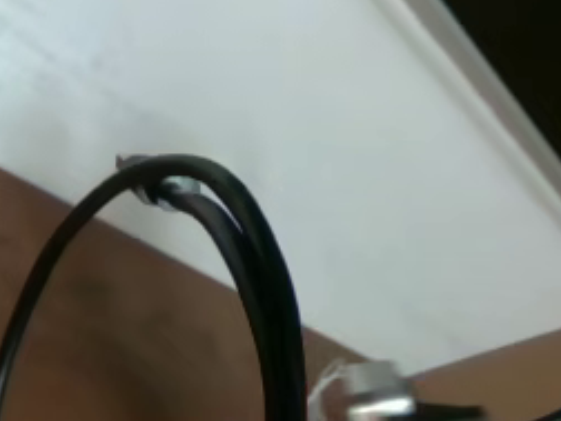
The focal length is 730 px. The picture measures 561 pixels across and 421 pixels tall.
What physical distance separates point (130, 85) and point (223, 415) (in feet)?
1.23

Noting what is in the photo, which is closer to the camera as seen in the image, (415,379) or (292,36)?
(292,36)

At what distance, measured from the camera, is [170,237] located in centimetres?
75.8

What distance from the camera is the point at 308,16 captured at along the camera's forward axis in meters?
0.52

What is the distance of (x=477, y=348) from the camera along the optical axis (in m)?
1.08

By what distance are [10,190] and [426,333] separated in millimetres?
612

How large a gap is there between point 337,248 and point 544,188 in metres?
0.23

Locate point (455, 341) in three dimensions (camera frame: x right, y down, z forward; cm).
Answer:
(25.6, 19.2, 105.5)

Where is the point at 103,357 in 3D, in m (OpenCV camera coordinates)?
(-0.160, 0.133, 0.657)

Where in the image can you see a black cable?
[281,312]

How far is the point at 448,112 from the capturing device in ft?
2.04

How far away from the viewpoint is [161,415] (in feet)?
2.26

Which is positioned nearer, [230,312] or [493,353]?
[230,312]

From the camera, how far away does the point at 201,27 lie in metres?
0.52

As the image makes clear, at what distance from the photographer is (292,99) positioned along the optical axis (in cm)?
59.3

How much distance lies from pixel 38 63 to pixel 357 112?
25.7 cm

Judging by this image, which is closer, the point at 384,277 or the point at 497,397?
the point at 384,277

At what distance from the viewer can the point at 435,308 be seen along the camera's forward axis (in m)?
0.95
